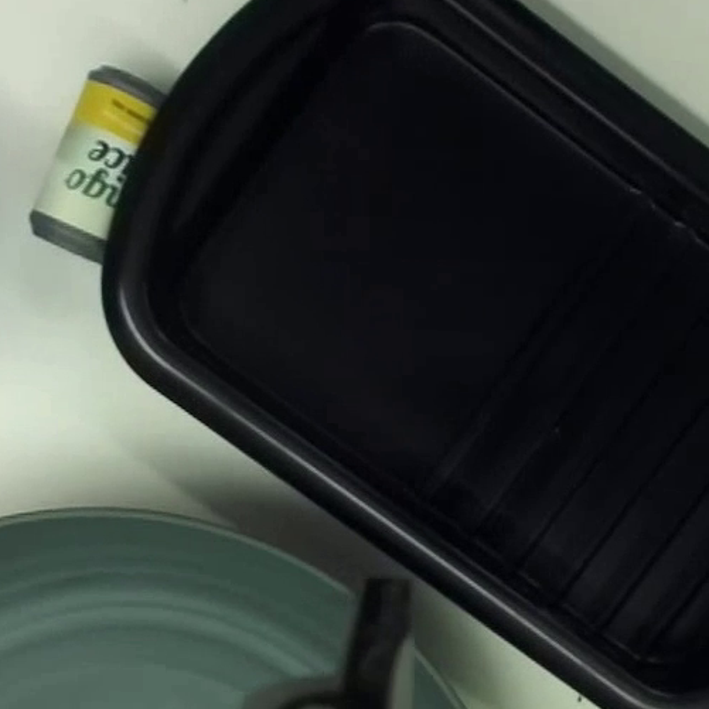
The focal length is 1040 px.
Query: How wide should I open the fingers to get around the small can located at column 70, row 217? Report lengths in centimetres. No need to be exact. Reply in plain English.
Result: The small can located at column 70, row 217 measures 2 centimetres across.
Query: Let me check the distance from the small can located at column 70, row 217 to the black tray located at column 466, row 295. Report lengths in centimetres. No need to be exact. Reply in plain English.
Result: Measured point to point, the small can located at column 70, row 217 and the black tray located at column 466, row 295 are 12 centimetres apart.
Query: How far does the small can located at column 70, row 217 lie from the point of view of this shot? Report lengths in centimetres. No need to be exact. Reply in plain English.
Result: The camera sees the small can located at column 70, row 217 at a depth of 31 centimetres.
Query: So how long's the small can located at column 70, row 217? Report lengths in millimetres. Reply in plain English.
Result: Along its longest axis, the small can located at column 70, row 217 measures 56 millimetres.
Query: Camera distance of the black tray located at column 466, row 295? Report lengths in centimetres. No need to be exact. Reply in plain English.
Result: The range from the camera to the black tray located at column 466, row 295 is 34 centimetres.
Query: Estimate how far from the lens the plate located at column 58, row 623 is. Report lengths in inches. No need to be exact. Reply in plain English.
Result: From where the picture was taken, the plate located at column 58, row 623 is about 13 inches away.
